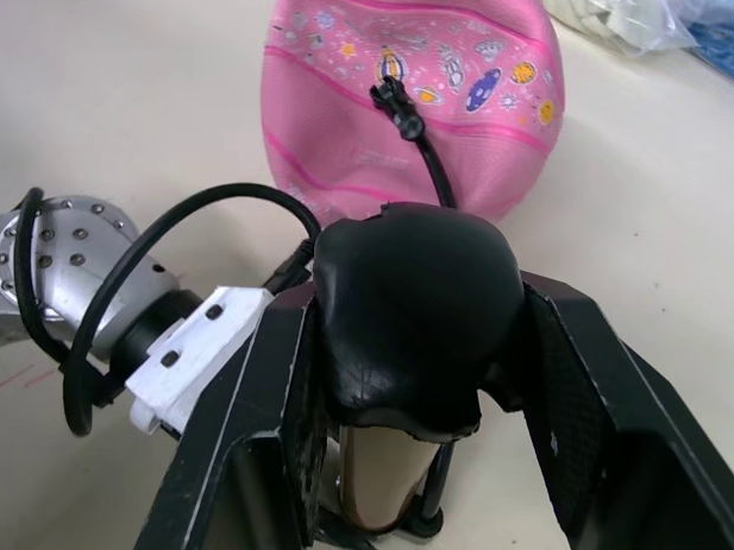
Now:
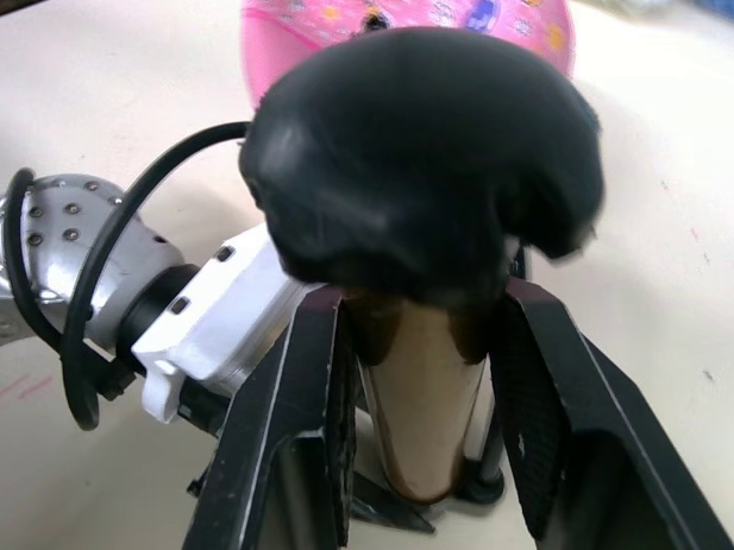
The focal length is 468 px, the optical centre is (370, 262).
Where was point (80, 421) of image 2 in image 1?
[74, 430]
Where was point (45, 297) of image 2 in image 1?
[49, 315]
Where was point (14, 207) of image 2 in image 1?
[26, 228]
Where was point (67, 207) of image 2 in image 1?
[75, 231]
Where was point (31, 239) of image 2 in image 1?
[40, 261]
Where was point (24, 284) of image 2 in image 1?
[31, 303]
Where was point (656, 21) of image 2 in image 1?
[647, 62]
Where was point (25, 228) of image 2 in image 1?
[35, 250]
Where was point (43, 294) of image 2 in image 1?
[48, 312]
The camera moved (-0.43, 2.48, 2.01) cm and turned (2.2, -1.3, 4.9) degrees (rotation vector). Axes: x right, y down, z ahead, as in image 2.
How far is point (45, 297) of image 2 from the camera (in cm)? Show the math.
Same point in image 1: (49, 315)
Lens distortion: small
Without the rotation = (49, 315) rotated by (-2.2, 1.3, -4.9) degrees = (69, 359)
Disparity in y = 359 - 297 = 62 px
Pixels from centre = 359 - 262 = 97 px
Depth = (focal length * move down - pixels from centre * move ahead) / disparity = (468 * 2.48 - 97 * 2.01) / 62 = (1160.64 - 194.97) / 62 = 965.67 / 62 = 15.6 cm
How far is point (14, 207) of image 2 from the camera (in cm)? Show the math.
Same point in image 1: (26, 228)
Lens distortion: small
Without the rotation = (26, 228) rotated by (-2.2, 1.3, -4.9) degrees = (42, 275)
Disparity in y = 275 - 207 = 68 px
Pixels from centre = 275 - 262 = 13 px
Depth = (focal length * move down - pixels from centre * move ahead) / disparity = (468 * 2.48 - 13 * 2.01) / 68 = (1160.64 - 26.13) / 68 = 1134.51 / 68 = 16.7 cm
